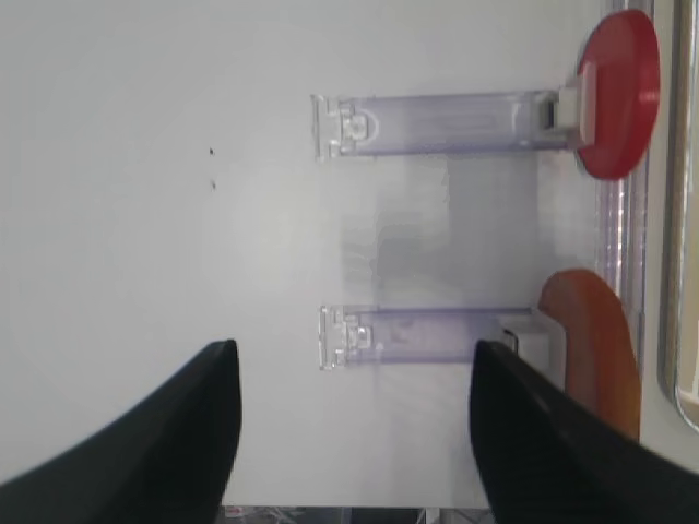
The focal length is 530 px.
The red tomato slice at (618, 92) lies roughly 203mm from the fingertips.
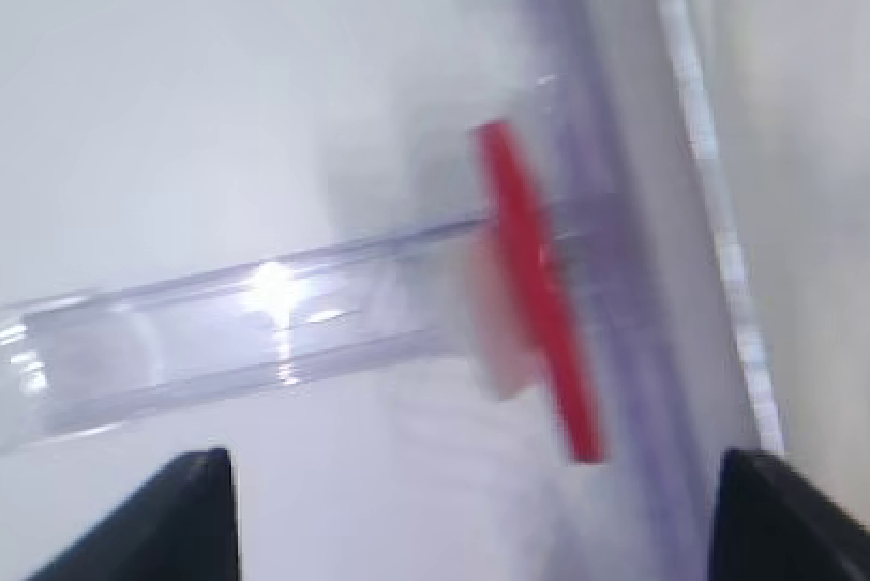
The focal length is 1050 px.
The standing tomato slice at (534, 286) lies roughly 110mm from the fingertips.
